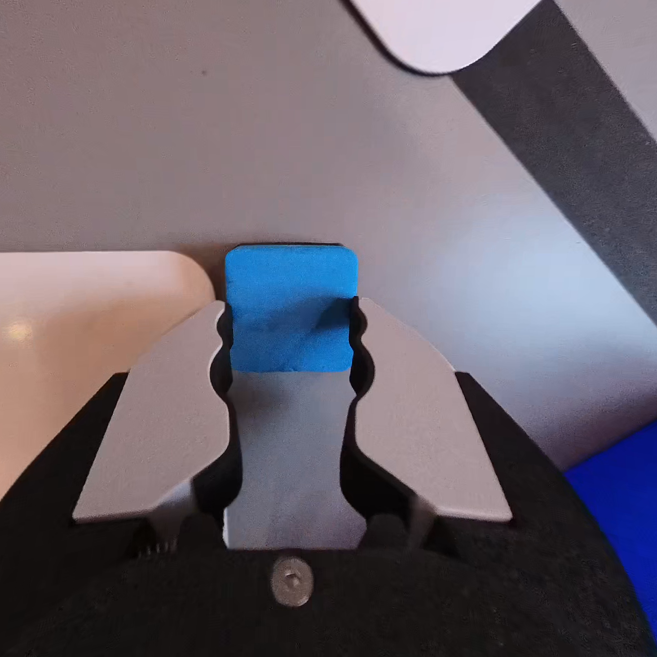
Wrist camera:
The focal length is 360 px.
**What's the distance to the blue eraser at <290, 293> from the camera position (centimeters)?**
Roughly 13.6 centimeters.

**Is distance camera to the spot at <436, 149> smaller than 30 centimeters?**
Yes.

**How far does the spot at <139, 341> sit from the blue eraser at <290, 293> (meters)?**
Roughly 0.079 meters.

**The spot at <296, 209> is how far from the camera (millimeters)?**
Roughly 158 millimeters.

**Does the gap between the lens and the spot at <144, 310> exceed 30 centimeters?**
No.

